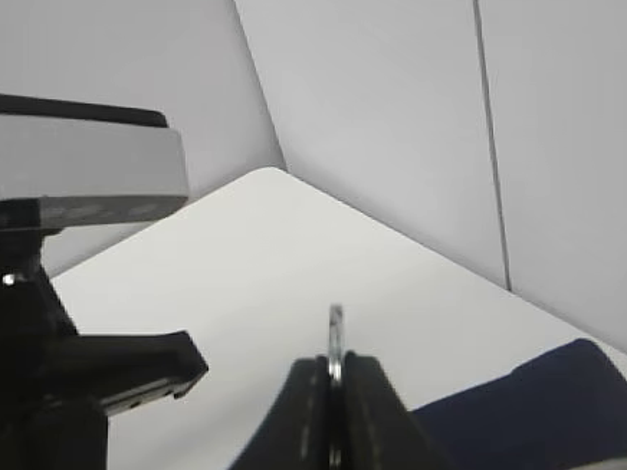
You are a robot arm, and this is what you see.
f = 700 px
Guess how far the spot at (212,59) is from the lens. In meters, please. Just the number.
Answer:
0.820
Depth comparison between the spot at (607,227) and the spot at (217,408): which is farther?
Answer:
spot at (217,408)
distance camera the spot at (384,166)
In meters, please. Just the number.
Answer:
0.672
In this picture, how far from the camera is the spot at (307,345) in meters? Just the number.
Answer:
0.594
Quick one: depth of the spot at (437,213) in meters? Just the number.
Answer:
0.624
